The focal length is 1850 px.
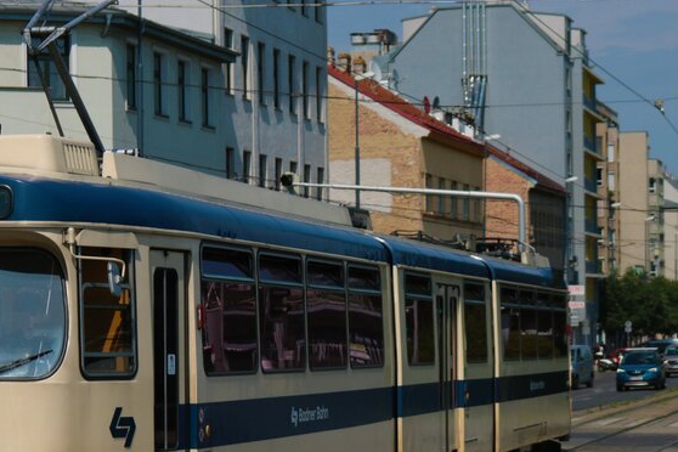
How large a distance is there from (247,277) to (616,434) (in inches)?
924

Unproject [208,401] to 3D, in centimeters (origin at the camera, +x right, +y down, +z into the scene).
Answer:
(-96, 129, 1348)

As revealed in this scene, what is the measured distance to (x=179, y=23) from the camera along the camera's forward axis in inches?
2129

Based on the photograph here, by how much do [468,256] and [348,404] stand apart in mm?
5911

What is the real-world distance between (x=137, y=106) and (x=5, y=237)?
34400 mm

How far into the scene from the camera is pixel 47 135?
1226 cm

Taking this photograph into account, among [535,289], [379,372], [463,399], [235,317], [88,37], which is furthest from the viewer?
[88,37]

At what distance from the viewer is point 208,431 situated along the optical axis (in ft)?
44.1

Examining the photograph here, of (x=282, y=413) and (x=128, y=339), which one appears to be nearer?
(x=128, y=339)

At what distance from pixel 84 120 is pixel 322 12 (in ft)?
151

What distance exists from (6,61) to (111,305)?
1298 inches

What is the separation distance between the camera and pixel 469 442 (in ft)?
72.4

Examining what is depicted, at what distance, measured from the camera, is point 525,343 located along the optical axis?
25597 mm

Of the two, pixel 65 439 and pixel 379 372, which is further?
pixel 379 372

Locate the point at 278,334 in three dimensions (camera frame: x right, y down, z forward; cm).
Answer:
(-50, 90, 1517)

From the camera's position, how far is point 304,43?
63.0 m

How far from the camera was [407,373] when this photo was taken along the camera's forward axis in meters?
19.2

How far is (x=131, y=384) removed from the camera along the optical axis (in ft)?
40.4

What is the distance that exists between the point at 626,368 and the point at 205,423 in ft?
172

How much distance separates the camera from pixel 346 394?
55.7 feet

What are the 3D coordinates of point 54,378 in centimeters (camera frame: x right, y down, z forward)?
(-182, 97, 1173)

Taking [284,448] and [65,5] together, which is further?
[65,5]

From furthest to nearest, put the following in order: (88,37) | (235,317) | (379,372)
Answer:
(88,37), (379,372), (235,317)
